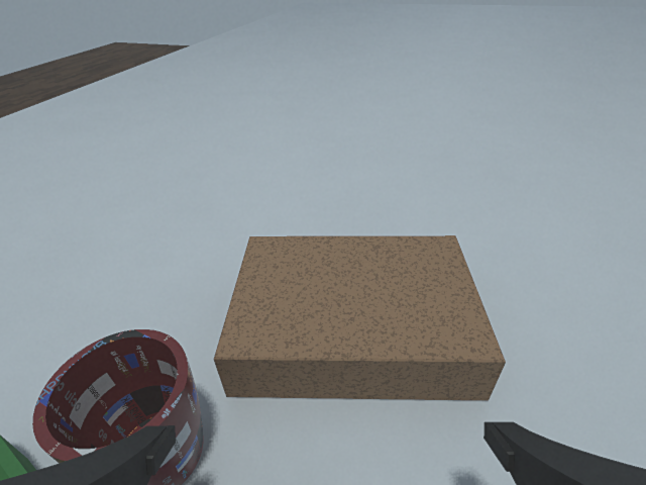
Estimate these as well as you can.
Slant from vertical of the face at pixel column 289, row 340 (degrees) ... 90
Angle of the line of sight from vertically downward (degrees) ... 52
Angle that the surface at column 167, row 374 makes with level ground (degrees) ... 84
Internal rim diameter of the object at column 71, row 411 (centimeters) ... 4.5
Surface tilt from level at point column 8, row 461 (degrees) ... 0
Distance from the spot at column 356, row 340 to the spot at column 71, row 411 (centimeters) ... 12.1
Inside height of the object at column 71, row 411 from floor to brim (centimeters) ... 5.3
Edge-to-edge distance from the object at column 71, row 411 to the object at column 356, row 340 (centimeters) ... 1.2
